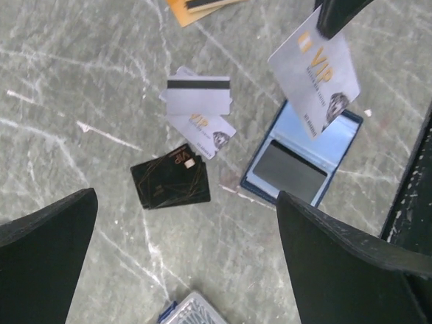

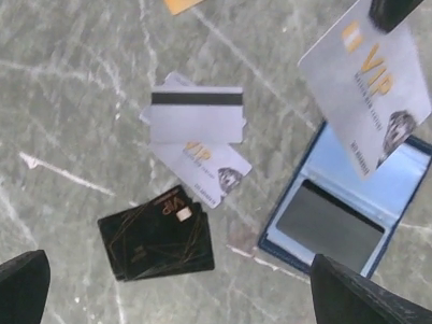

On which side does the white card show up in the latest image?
Right.
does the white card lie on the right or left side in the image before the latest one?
Right.
